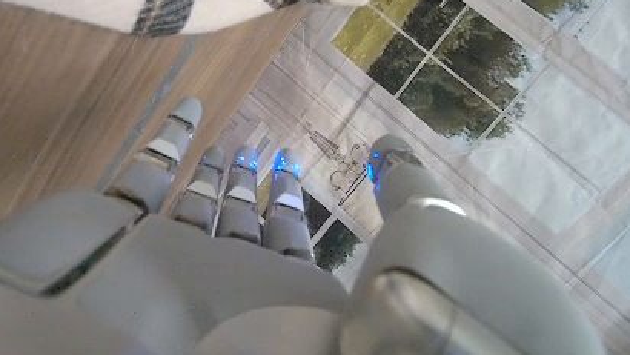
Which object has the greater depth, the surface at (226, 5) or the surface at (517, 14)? the surface at (517, 14)
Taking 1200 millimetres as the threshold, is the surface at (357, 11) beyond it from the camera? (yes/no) no
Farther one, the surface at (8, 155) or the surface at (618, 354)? the surface at (618, 354)
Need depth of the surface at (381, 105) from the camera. 534 millimetres
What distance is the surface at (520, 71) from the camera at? 506 millimetres
